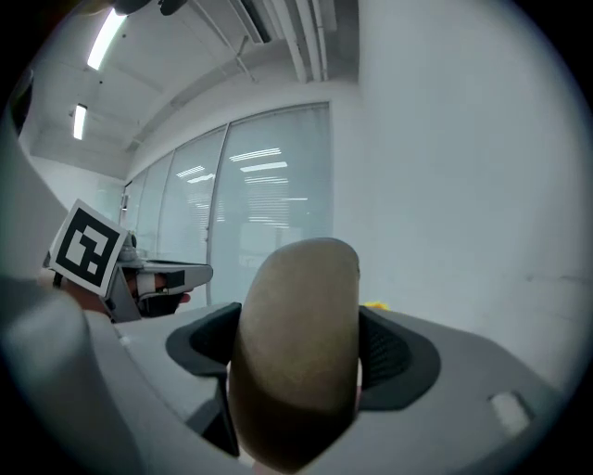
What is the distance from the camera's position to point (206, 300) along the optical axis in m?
1.149

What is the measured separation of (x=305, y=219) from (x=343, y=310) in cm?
92.1

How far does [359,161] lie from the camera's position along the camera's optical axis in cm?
87.3

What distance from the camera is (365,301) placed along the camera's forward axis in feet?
2.694

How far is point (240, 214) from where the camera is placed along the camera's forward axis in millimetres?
1103

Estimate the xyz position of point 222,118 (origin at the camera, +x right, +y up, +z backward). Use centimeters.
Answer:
(-89.5, 144.0, -125.1)

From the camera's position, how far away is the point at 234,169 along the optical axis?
3.788 feet

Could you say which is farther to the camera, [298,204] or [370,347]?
[298,204]

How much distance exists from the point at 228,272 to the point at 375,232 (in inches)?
45.78

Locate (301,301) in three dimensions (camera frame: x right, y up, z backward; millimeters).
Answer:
(2, -33, -68)

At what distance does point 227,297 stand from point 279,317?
1286 millimetres

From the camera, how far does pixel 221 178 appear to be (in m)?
1.187

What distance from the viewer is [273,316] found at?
0.066 meters

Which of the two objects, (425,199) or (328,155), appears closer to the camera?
(425,199)

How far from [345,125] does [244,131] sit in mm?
977

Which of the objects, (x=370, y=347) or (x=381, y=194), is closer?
(x=370, y=347)

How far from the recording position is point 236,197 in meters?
1.125
